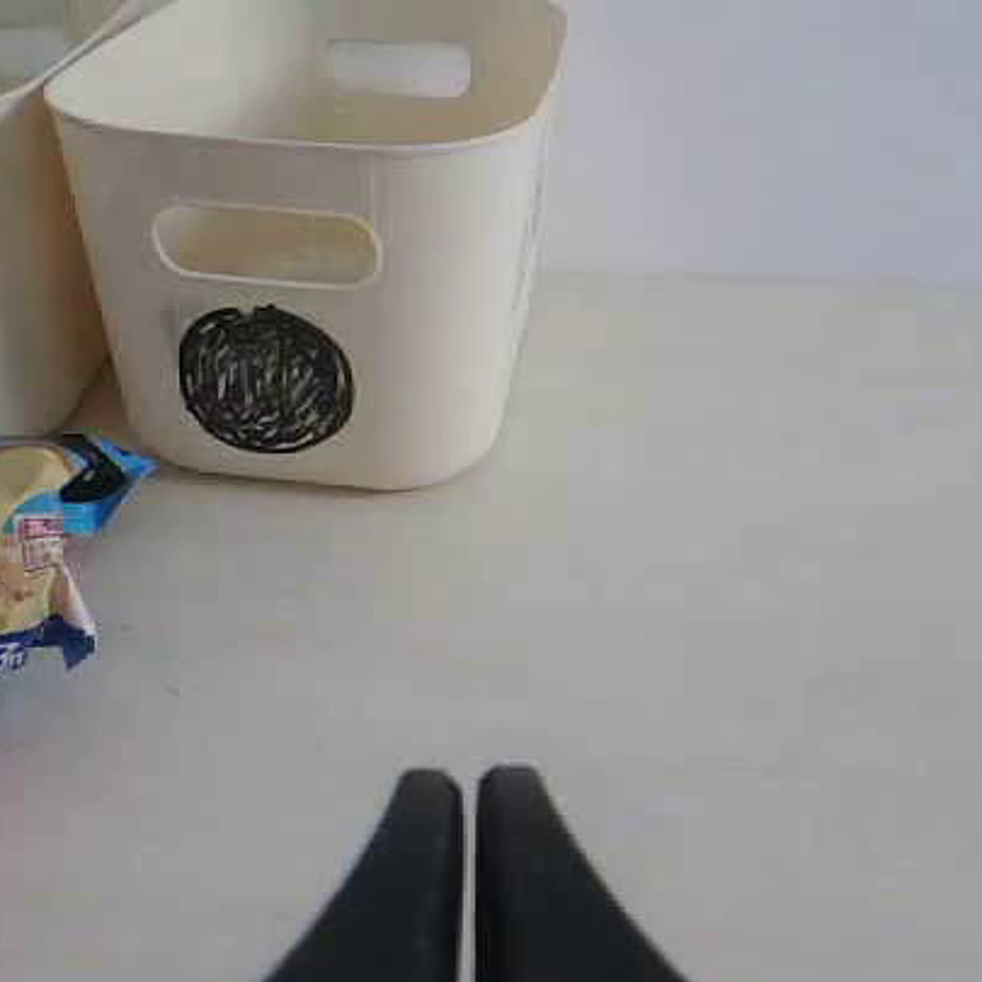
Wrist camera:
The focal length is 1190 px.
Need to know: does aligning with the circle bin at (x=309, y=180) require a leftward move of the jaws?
Yes.

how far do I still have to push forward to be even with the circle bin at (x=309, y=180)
30.4 cm.

